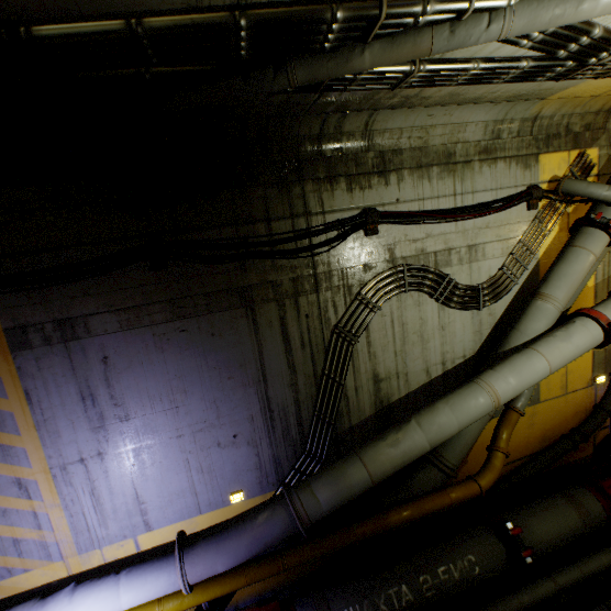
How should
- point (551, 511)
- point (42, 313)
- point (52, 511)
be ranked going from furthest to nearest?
1. point (551, 511)
2. point (52, 511)
3. point (42, 313)

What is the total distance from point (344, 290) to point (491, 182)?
119 inches

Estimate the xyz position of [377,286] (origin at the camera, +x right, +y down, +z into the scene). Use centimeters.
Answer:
(108, -29, 534)

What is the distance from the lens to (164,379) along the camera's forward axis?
15.4 feet

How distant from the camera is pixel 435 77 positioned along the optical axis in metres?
3.50

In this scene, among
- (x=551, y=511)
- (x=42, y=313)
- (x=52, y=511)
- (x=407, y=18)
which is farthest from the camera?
(x=551, y=511)

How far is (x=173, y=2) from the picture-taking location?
6.71 ft

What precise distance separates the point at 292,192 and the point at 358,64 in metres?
2.29

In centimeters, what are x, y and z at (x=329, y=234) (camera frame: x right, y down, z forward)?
(33, -101, 508)

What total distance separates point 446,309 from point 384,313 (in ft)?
3.79

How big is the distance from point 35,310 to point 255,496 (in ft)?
13.0

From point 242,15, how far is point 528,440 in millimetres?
7973

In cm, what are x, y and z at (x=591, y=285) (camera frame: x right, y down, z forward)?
(537, -38, 676)

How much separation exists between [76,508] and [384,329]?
500 cm

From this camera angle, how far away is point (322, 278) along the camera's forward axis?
5148mm

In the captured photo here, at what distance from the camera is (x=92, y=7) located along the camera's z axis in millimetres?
1973

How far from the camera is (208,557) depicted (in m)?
3.96

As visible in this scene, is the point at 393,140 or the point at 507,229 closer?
the point at 393,140

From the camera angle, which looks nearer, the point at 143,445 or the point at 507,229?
the point at 143,445

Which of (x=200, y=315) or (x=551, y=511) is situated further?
(x=551, y=511)

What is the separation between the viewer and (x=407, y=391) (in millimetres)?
5883

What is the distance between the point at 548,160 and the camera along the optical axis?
6.04 m

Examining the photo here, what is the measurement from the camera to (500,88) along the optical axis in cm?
452
